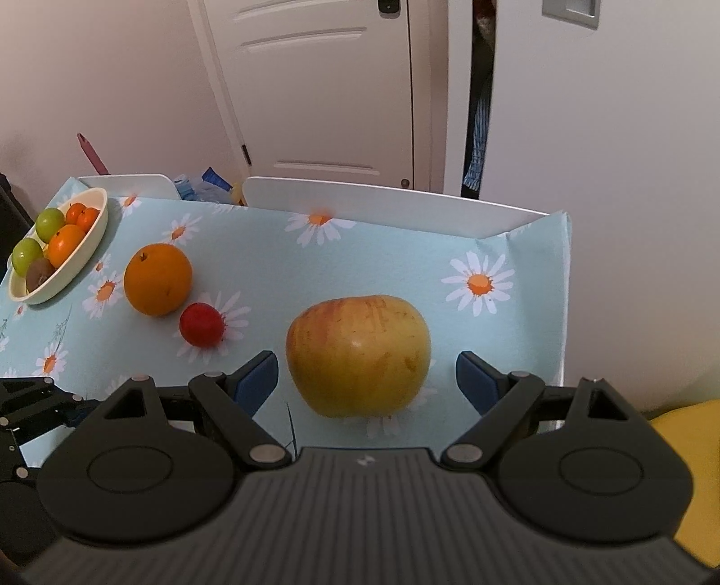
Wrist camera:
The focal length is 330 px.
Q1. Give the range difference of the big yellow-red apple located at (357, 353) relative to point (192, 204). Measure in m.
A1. Around -0.192 m, I think.

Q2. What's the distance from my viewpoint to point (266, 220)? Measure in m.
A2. It's about 0.293 m away.

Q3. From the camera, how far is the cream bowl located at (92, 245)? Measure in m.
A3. About 0.286 m from the camera.

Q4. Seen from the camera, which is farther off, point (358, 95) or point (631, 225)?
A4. That would be point (358, 95).

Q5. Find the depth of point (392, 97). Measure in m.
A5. I'd estimate 1.009 m.

